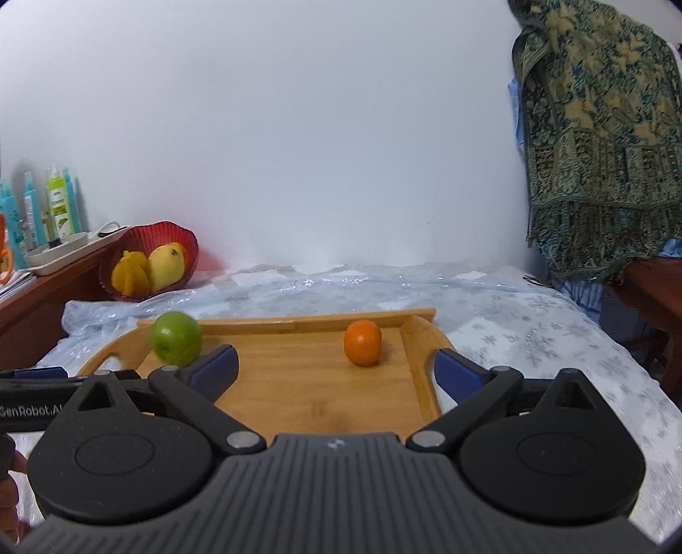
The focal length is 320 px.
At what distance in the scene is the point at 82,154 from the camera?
613 millimetres

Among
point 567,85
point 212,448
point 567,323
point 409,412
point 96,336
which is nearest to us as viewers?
point 212,448

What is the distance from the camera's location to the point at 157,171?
628mm

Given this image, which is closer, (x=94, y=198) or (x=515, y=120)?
(x=515, y=120)

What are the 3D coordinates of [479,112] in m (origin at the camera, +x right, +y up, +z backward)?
(0.290, 0.327, -0.545)

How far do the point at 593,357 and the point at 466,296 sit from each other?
21.3 centimetres

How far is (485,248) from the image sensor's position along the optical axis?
2.120ft

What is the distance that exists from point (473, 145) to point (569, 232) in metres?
0.261

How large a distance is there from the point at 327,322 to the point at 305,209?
0.353 metres

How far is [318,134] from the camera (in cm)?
58.9

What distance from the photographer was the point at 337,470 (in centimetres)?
4.9

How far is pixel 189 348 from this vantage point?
289mm

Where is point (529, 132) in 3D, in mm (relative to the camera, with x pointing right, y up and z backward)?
(388, 284, -514)

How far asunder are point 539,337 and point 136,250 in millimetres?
756

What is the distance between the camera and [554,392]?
67mm

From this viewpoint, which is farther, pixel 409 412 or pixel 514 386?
pixel 409 412

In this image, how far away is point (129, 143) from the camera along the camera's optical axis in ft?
1.981

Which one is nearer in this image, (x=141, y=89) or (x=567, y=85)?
(x=567, y=85)

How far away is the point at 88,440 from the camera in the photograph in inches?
1.73

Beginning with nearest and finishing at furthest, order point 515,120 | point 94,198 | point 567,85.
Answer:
point 567,85
point 515,120
point 94,198

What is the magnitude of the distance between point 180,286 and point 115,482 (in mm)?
553

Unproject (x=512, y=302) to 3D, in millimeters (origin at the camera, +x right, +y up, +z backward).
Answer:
(251, -43, -408)

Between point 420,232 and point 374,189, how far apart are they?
0.433ft
